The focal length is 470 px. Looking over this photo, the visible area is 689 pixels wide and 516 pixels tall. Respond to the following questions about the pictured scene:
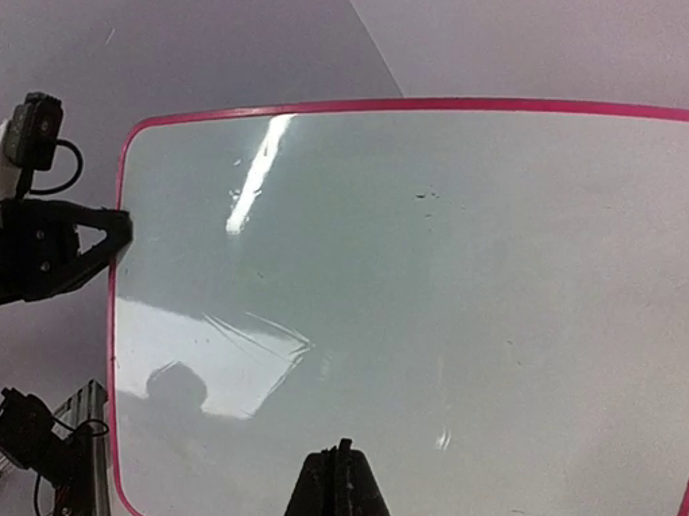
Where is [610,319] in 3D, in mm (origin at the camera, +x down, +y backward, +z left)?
(29, -188, -121)

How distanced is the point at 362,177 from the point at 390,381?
0.10 meters

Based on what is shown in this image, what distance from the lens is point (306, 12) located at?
729mm

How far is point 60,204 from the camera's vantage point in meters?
0.26

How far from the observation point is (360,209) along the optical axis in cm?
22.9

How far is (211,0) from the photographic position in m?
0.65

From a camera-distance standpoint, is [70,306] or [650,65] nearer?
[650,65]

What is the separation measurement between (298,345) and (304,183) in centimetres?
8.5

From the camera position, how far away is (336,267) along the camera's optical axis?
0.768 ft

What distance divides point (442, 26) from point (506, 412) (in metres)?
0.59

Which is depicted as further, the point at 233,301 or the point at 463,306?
the point at 233,301

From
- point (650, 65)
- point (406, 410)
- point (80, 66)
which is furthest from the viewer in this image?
point (80, 66)

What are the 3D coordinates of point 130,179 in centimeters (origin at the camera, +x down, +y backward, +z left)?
(-4.9, -27.4, 13.8)

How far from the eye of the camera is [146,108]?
2.137 feet

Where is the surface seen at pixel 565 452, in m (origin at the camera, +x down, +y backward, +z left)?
(0.094, -0.193, -0.106)

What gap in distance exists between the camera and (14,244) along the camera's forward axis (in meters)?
0.25

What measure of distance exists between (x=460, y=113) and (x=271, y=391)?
175 millimetres

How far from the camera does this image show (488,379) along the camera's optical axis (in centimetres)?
20.8

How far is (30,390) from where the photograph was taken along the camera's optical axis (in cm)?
66.1

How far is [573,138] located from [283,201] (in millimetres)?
148

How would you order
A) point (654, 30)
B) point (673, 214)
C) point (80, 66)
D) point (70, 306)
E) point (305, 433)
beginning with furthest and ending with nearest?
1. point (70, 306)
2. point (80, 66)
3. point (654, 30)
4. point (305, 433)
5. point (673, 214)

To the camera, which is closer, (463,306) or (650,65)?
(463,306)

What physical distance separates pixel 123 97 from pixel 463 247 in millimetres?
623
